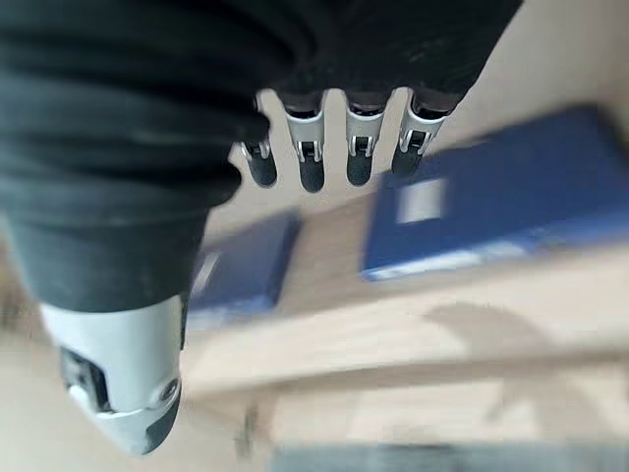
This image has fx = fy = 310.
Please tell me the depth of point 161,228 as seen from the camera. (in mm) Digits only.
58

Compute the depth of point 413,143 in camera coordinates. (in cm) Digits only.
13.8

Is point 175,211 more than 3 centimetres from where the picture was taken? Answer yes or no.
Yes

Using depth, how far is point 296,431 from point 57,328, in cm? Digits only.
84.8

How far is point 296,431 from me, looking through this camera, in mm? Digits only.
791

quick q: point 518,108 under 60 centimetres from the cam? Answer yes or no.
Yes

